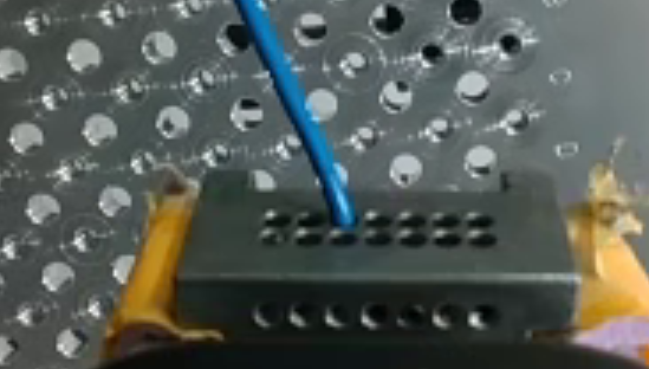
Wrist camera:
1. How far away from the viewer does the connector at x=363, y=250 sit?
Options: 11.8 cm | 21.0 cm
11.8 cm
2. Please determine how far apart the connector at x=363, y=250 and the spot at x=413, y=51 are.
Options: 16.5 cm | 23.8 cm
16.5 cm
3. Quick one: depth of the spot at x=388, y=303?
Options: 11.4 cm | 24.7 cm | 5.3 cm | 2.4 cm
11.4 cm
4. Estimate how far the spot at x=101, y=271 lies from the spot at x=484, y=296 in the physical scene.
Options: 20.5 cm | 36.7 cm | 11.5 cm | 65.6 cm
20.5 cm
5. What's the camera's distance to the spot at x=101, y=271?
Options: 60.7 cm | 30.1 cm | 42.8 cm
30.1 cm
6. does the spot at x=484, y=296 sit further than 7 cm away from the lens
Options: No | Yes
Yes
7. How far back from the lens is the spot at x=413, y=51?
Options: 27.6 cm | 15.6 cm
27.6 cm
